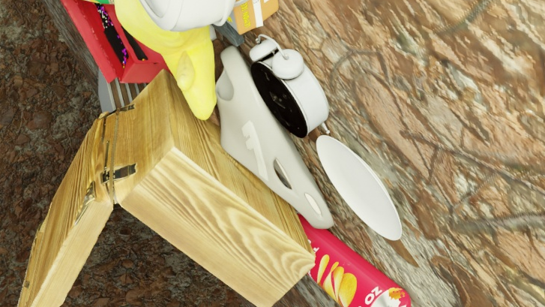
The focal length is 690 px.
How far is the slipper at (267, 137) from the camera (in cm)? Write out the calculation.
Edge pixels: (222, 50), (328, 228)
Physical span across the view ≈ 25.6 cm
Span in pixels = √((328 − 222)² + (228 − 50)²) = 207 px
Distance = focal length × physical span ÷ span in pixels = 690 × 25.6 ÷ 207 = 85.3 cm
